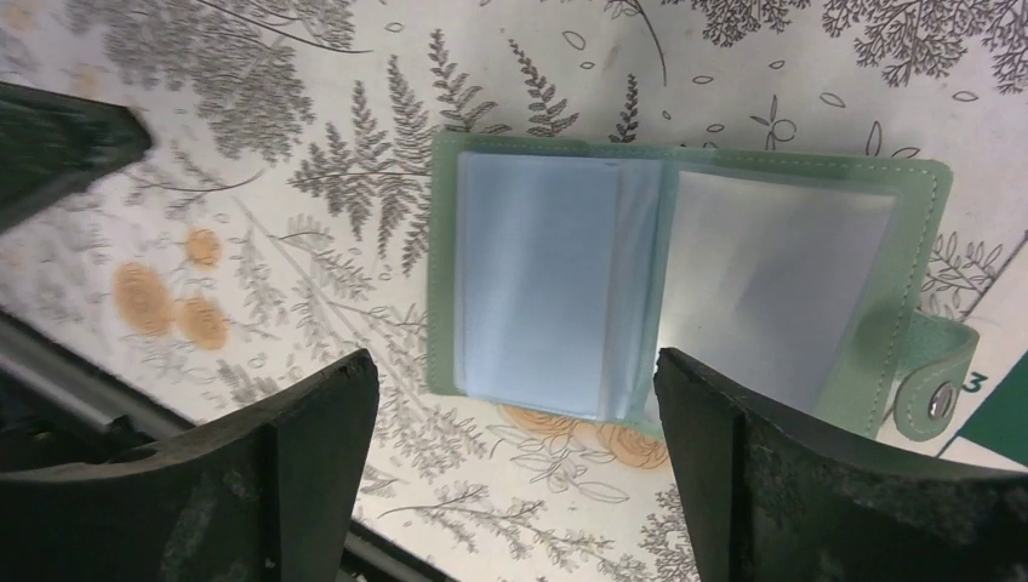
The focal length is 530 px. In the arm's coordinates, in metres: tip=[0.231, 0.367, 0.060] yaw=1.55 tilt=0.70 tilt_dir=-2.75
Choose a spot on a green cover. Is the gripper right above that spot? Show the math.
Green cover: at (912, 178)
Spot straight below the gripper: (555, 321)
Gap right in the image ≈ 0.101 m
Gap up in the image ≈ 0.049 m
Image right, in the arm's axes = (cos(yaw), sin(yaw)) = (cos(1.55), sin(1.55)) = (0.021, 1.000)
Image up, in the arm's axes = (-sin(yaw), cos(yaw)) = (-1.000, 0.021)
Move = gap right · image right + gap up · image up = 0.101 · (0.021, 1.000) + 0.049 · (-1.000, 0.021) = (-0.047, 0.102) m
Target = tip + move = (0.231, 0.367) + (-0.047, 0.102) = (0.184, 0.469) m
Length of the move = √((-0.047)² + 0.102²) = 0.112 m
Lined up (within 0.02 m)? 0.112 ≥ 0.02, so no
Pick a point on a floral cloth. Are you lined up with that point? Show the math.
Floral cloth: at (226, 267)
Spot straight below the gripper: (555, 321)
Gap right in the image ≈ -0.161 m
Gap up in the image ≈ 0.010 m
Image right, in the arm's axes = (cos(yaw), sin(yaw)) = (cos(1.55), sin(1.55)) = (0.021, 1.000)
Image up, in the arm's axes = (-sin(yaw), cos(yaw)) = (-1.000, 0.021)
Move = gap right · image right + gap up · image up = -0.161 · (0.021, 1.000) + 0.010 · (-1.000, 0.021) = (-0.013, -0.161) m
Target = tip + move = (0.231, 0.367) + (-0.013, -0.161) = (0.218, 0.206) m
Length of the move = √((-0.013)² + (-0.161)²) = 0.162 m
Lined up (within 0.02 m)? 0.162 ≥ 0.02, so no
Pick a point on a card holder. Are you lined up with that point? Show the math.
Card holder: at (740, 257)
Spot straight below the gripper: (555, 321)
Gap right in the image ≈ 0.059 m
Gap up in the image ≈ 0.026 m
Image right, in the arm's axes = (cos(yaw), sin(yaw)) = (cos(1.55), sin(1.55)) = (0.021, 1.000)
Image up, in the arm's axes = (-sin(yaw), cos(yaw)) = (-1.000, 0.021)
Move = gap right · image right + gap up · image up = 0.059 · (0.021, 1.000) + 0.026 · (-1.000, 0.021) = (-0.025, 0.060) m
Target = tip + move = (0.231, 0.367) + (-0.025, 0.060) = (0.206, 0.427) m
Length of the move = √((-0.025)² + 0.060²) = 0.065 m
Lined up (within 0.02 m)? 0.065 ≥ 0.02, so no
